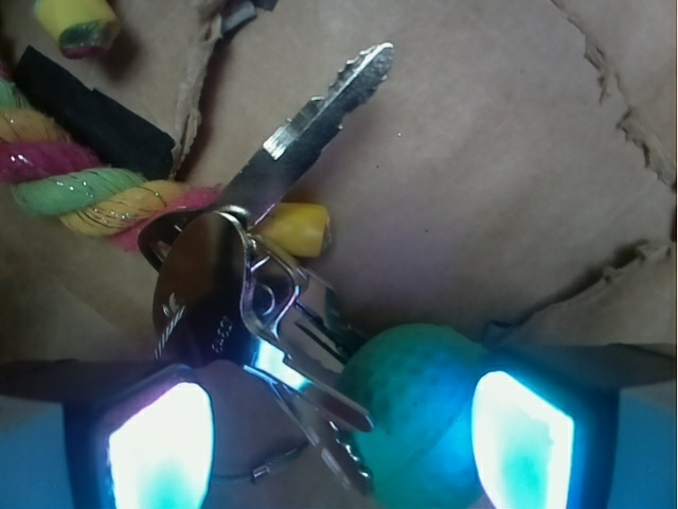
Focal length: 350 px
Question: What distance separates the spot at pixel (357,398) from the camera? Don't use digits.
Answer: three inches

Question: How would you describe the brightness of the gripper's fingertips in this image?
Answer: The fingertips are overexposed, glowing white and cyan.

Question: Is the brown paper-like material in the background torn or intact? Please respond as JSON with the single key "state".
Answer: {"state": "torn"}

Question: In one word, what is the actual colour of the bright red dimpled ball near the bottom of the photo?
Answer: Green

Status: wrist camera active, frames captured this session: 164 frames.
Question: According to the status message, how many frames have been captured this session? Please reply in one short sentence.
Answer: The status message reports 164 frames captured this session.

